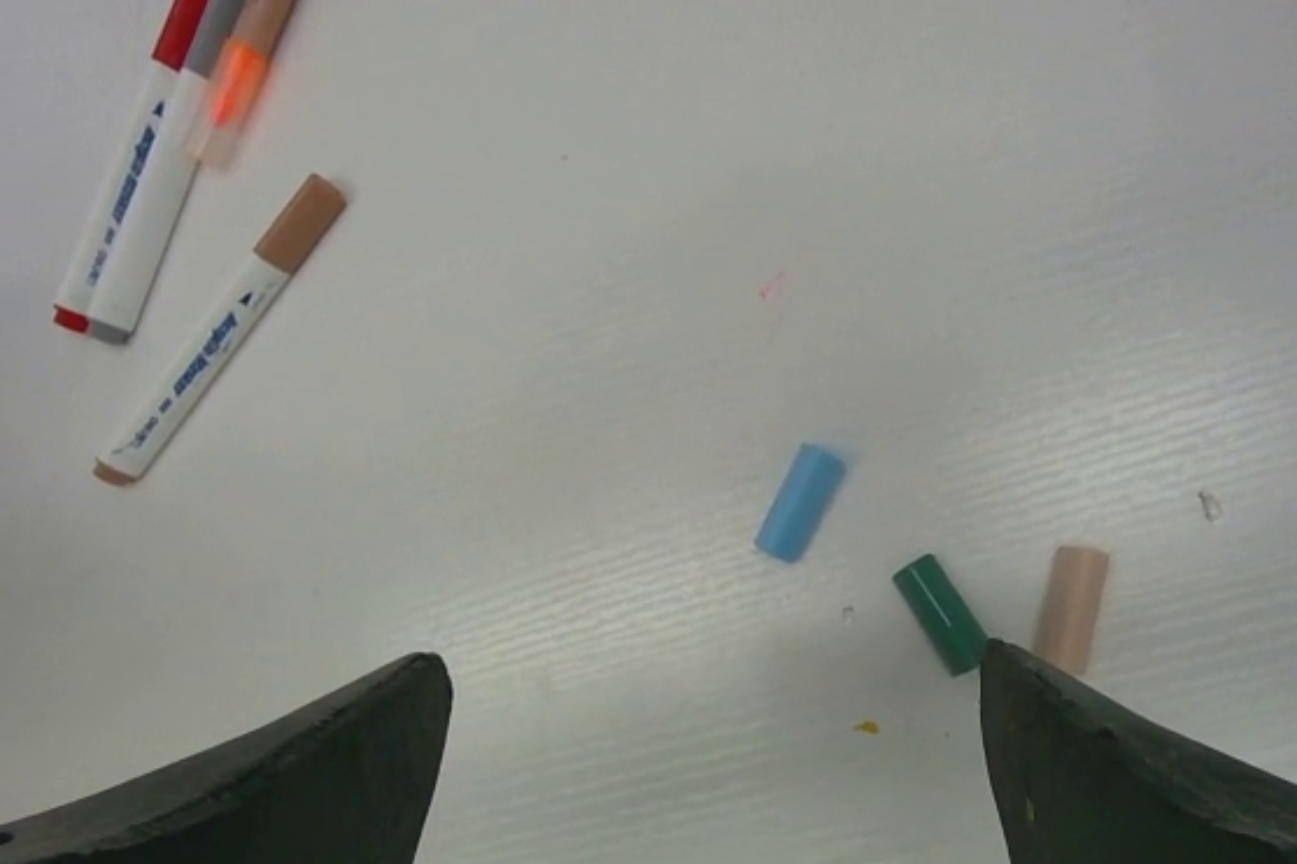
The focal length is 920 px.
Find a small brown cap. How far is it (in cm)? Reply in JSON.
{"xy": [315, 206], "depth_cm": 28.0}
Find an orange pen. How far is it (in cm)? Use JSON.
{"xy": [243, 61], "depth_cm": 28.8}
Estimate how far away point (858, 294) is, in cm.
24.3
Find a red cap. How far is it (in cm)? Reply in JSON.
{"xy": [175, 26], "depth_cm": 29.1}
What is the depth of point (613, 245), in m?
0.26
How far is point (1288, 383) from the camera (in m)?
0.22
